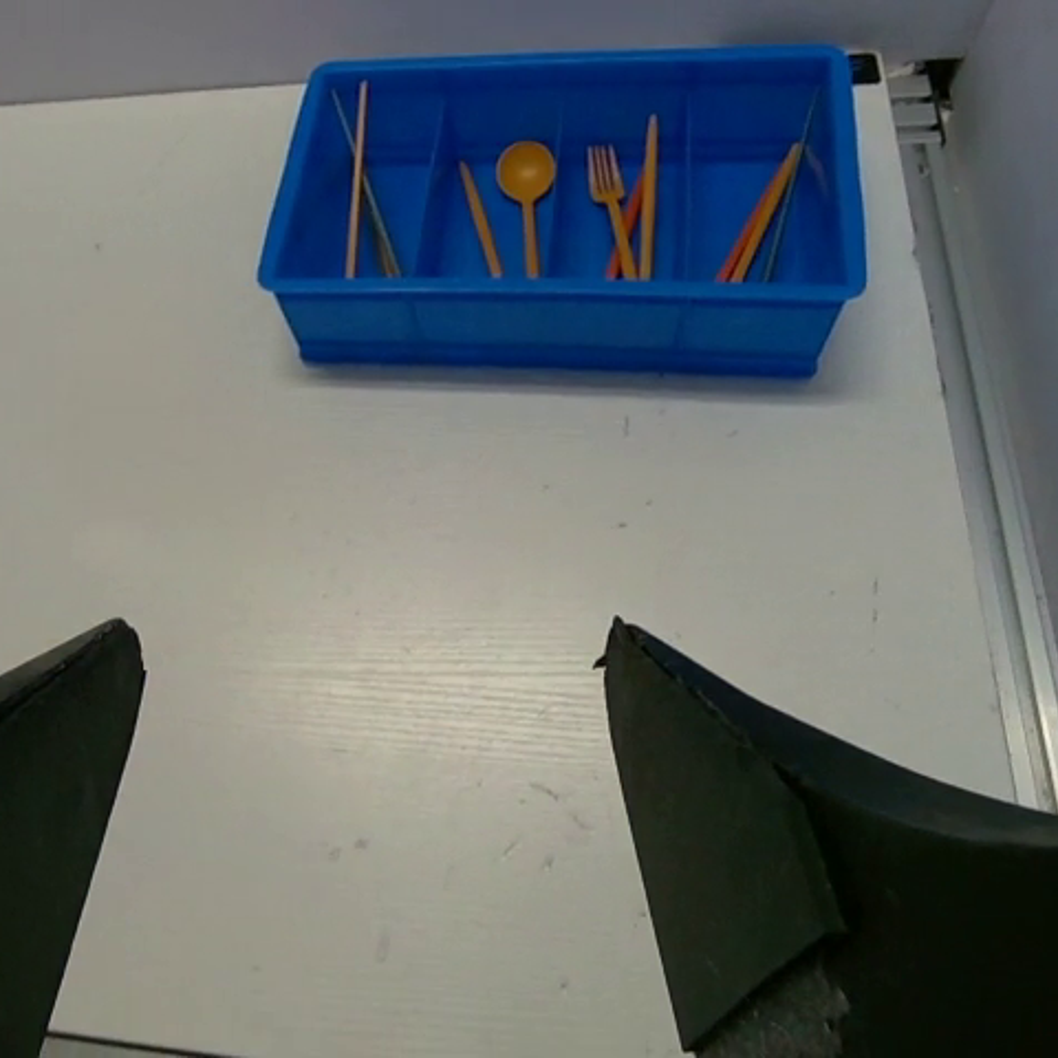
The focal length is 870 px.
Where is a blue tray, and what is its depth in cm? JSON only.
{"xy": [728, 104], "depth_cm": 57.3}
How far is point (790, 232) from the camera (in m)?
0.571
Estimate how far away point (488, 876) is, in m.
0.451
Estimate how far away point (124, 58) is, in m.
0.714
